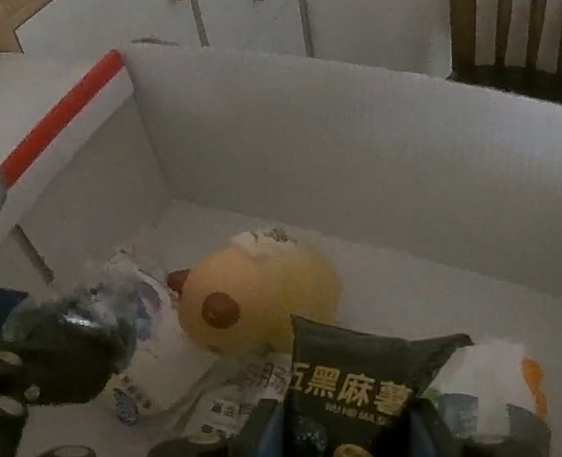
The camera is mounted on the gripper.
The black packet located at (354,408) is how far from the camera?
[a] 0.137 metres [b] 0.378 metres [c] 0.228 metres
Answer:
a
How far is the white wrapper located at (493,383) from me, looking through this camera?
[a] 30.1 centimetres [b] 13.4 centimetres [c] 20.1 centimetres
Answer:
c
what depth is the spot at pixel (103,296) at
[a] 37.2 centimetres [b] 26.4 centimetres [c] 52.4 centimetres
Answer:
b
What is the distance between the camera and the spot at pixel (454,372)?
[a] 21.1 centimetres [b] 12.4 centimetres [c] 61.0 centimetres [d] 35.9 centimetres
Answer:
a
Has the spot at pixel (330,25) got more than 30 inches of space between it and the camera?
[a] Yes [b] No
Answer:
a
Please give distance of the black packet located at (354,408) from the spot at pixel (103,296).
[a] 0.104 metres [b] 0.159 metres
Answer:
b
